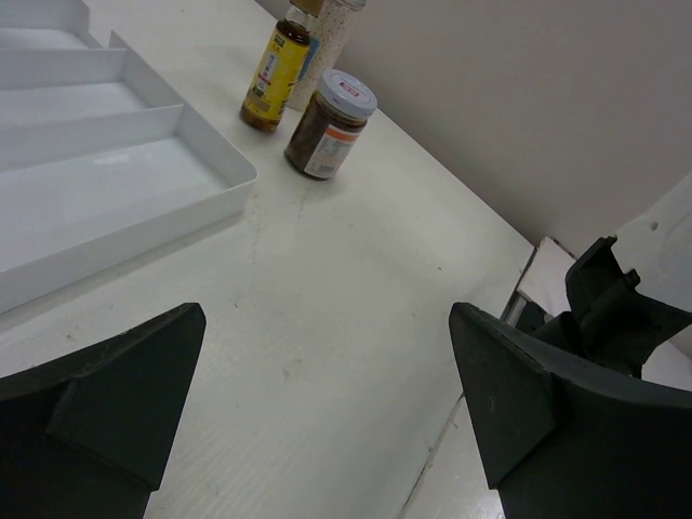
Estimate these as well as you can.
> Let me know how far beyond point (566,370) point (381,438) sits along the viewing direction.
Just about 21.3 cm.
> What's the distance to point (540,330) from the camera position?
The depth is 39.7 cm.
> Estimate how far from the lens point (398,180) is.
I'd say 54.9 cm.
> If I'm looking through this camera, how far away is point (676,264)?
Around 28.6 cm.
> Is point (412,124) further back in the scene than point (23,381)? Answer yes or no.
yes
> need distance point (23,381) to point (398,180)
It comes to 50.7 cm.
